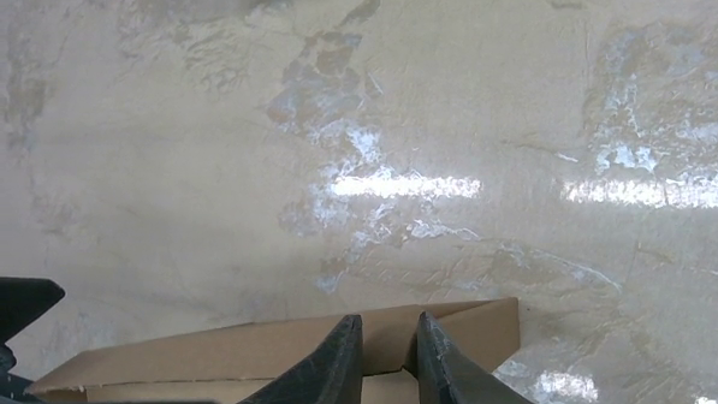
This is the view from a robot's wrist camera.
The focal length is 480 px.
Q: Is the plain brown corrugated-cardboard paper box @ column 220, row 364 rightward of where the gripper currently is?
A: No
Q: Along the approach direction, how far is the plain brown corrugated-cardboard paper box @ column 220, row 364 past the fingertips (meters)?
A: 0.007 meters forward.
